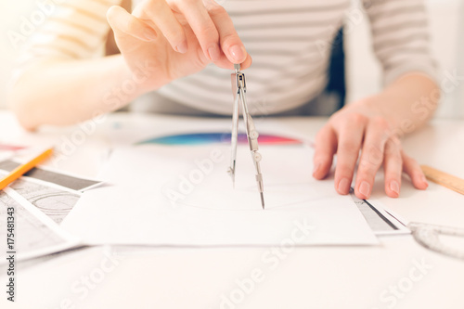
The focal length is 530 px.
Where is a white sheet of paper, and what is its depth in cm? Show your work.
Location: (212, 200)
Edge pixels: (81, 198), (354, 203)
Span in pixels = sqrt((354 - 81)^2 + (203 - 198)^2) = 273 px
Real span: about 28.0 cm
Distance = focal length * real span / span in pixels = 530 * 28.0 / 273 = 54.4 cm
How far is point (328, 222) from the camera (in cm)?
50.9
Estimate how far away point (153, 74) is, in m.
0.713
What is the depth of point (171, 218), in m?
0.514
